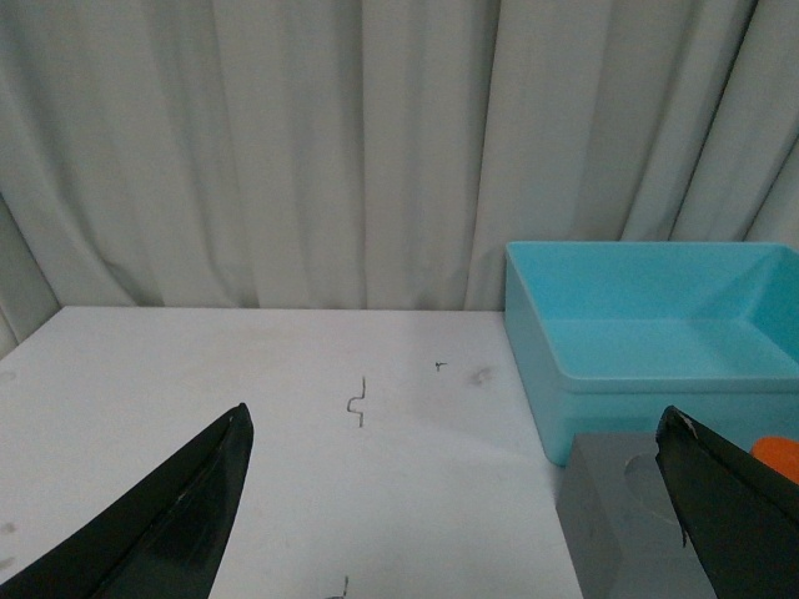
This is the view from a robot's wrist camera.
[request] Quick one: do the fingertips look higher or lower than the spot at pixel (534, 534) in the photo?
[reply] higher
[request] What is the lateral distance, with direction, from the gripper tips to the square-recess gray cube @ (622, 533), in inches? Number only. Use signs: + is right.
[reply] 4.5
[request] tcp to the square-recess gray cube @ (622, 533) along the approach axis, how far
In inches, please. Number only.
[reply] 3.8
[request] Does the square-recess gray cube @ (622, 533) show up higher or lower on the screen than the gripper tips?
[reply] lower
